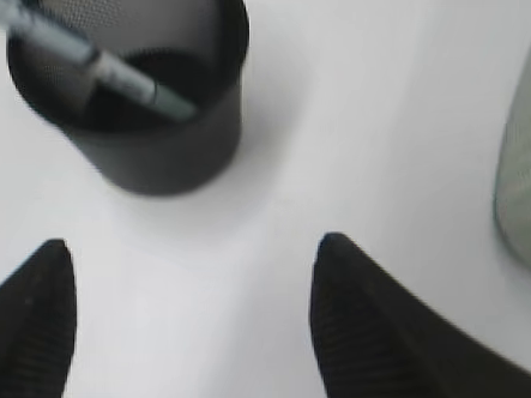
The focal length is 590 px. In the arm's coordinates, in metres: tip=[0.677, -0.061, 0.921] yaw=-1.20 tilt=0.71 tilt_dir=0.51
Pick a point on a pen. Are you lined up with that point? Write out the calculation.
Pen: pixel (72, 50)
Where the gripper would land if lowered vertically: (226, 307)
Error right in the image ≈ -0.053 m
Error up in the image ≈ 0.091 m
Image right, in the arm's axes = (cos(yaw), sin(yaw)) = (cos(-1.20), sin(-1.20)) = (0.362, -0.932)
Image up, in the arm's axes = (-sin(yaw), cos(yaw)) = (0.932, 0.362)
Move = error right × image right + error up × image up = -0.053 × (0.362, -0.932) + 0.091 × (0.932, 0.362) = (0.066, 0.082) m
New position = tip + move = (0.677, -0.061) + (0.066, 0.082) = (0.743, 0.021) m
Length of the move = √(0.066² + 0.082²) = 0.105 m
Lined up (within 0.02 m)? 0.105 ≥ 0.02, so no
